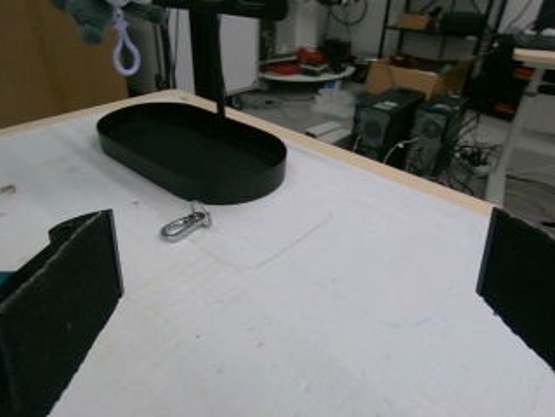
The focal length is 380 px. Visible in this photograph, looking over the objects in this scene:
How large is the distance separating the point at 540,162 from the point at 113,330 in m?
2.279

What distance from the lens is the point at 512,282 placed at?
3.46 inches

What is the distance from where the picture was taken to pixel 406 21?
268.3 centimetres

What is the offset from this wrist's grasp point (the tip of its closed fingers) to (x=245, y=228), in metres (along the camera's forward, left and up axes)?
(0.257, 0.035, -0.011)

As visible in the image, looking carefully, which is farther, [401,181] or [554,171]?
[554,171]

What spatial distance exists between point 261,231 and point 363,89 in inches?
107.06

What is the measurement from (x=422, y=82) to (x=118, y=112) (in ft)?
7.069

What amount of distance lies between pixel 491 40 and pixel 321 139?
1.554 m

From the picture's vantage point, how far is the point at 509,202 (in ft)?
5.404

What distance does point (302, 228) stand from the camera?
1.223ft

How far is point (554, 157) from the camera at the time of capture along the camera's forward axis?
6.702 feet

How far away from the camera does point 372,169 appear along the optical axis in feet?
1.664

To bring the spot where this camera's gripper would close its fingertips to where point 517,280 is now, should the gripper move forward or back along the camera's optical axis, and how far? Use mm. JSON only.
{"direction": "back", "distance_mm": 26}

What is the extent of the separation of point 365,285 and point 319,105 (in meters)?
2.369

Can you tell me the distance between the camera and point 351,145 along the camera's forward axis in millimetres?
1704

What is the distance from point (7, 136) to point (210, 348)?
0.504 meters

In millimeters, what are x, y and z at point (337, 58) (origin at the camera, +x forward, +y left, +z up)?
(2914, -456, 1153)

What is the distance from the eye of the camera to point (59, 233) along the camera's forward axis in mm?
73

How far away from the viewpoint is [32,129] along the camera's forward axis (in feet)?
1.849

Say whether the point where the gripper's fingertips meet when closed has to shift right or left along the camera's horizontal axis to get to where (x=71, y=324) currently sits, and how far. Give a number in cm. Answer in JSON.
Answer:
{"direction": "left", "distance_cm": 4.2}

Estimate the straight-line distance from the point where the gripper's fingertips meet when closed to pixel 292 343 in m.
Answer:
0.171

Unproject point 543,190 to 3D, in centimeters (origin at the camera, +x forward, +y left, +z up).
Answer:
(174.3, -119.2, 8.2)

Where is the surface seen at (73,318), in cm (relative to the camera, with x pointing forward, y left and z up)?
(6.9, 3.9, -2.1)

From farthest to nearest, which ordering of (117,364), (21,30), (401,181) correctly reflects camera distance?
(21,30) > (401,181) > (117,364)

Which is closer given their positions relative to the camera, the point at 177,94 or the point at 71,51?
the point at 177,94

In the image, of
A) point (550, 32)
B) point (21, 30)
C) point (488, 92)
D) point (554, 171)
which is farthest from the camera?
point (488, 92)
